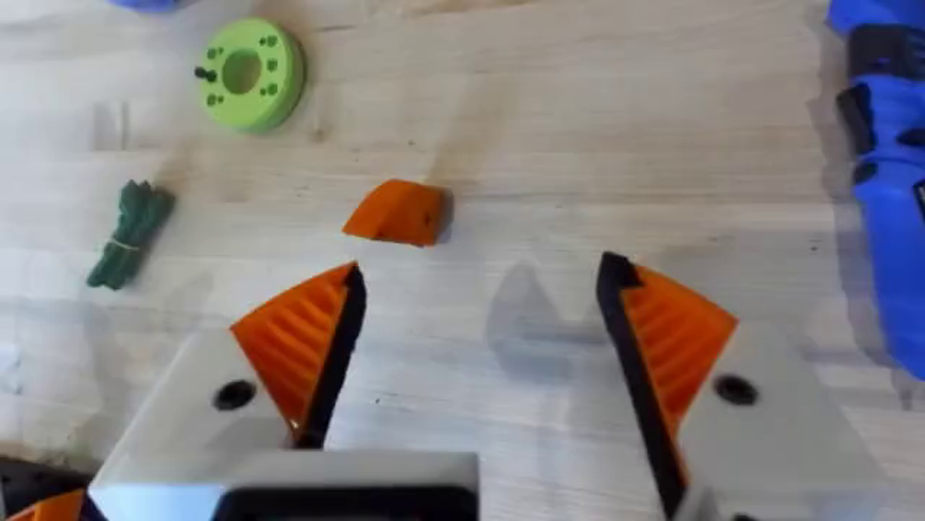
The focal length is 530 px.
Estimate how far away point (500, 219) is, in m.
0.362
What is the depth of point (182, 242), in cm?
44.2
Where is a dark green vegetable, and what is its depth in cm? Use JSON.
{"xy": [126, 230], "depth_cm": 43.5}
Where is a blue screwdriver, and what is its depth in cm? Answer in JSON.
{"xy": [882, 159], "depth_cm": 26.9}
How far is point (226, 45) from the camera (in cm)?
42.2
